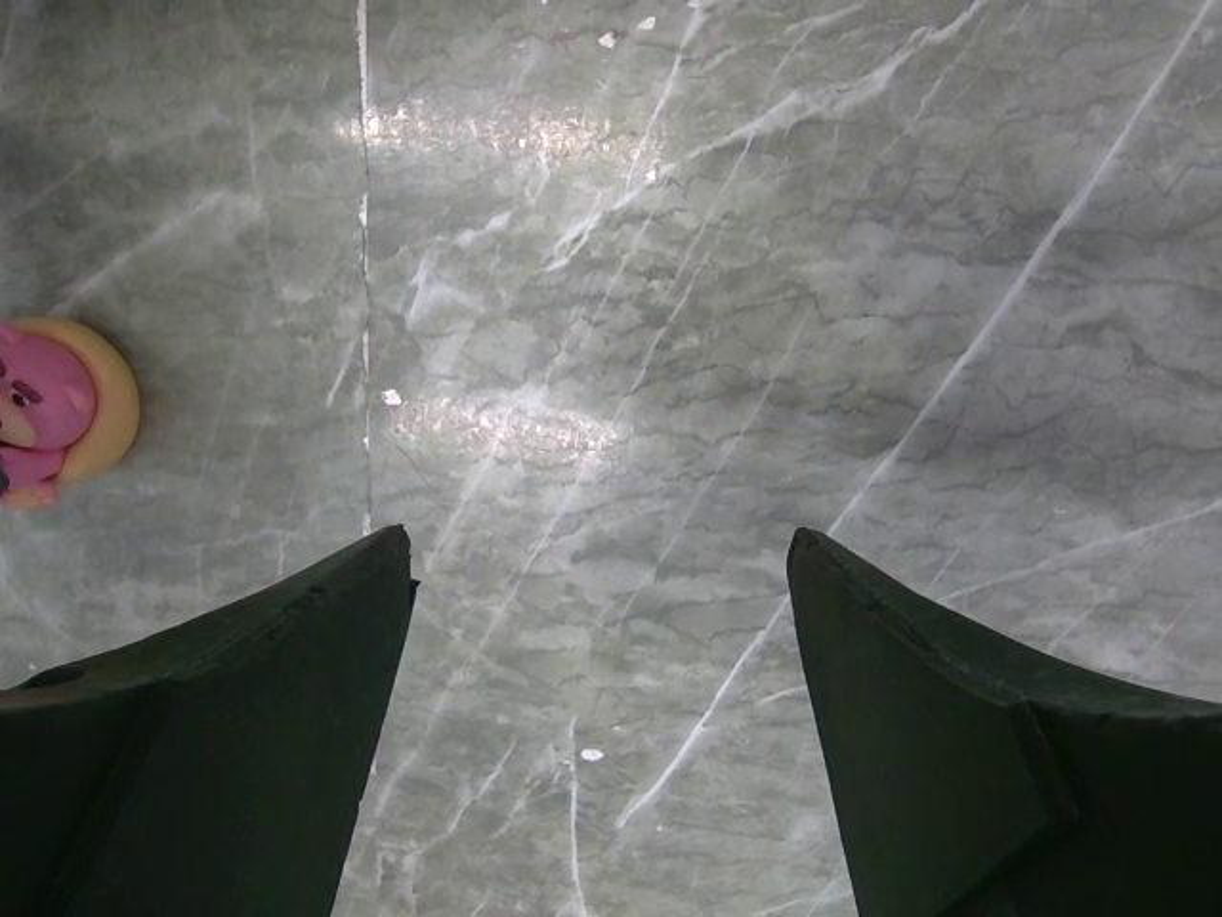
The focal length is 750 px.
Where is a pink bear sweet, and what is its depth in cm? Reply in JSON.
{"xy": [48, 396], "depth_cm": 22.4}
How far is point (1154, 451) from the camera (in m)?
0.20
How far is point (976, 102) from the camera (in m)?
0.18
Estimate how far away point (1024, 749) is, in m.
0.06
